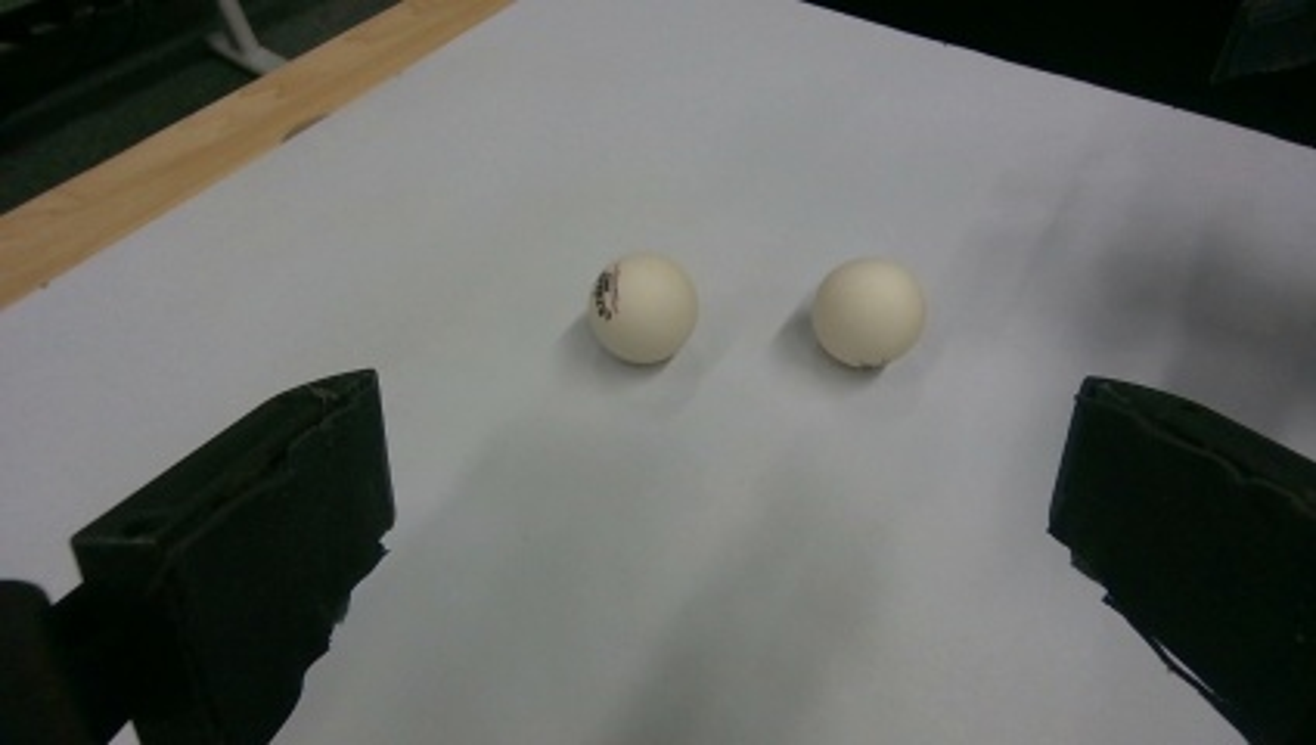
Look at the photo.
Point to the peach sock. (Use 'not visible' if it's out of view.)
not visible
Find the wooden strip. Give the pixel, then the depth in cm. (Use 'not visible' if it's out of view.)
[187, 153], 37.0 cm
